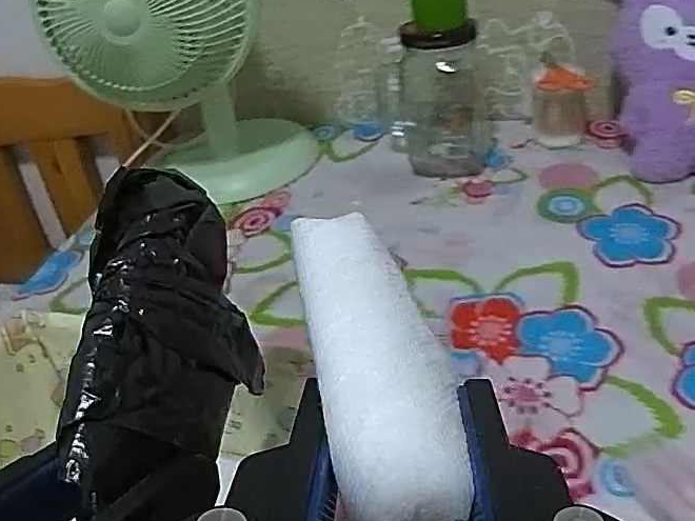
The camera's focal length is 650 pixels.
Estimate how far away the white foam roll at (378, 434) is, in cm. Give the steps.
True size ≈ 2.1 cm
Endpoints: (329, 444), (461, 418)
Size in pixels = √((461 − 329)² + (444 − 418)²) = 135 px
Depth = focal length × true size ÷ size in pixels = 650 × 2.1 ÷ 135 = 10.1 cm
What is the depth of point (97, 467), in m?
0.119
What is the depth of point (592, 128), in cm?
67.5
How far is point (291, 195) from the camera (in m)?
0.630
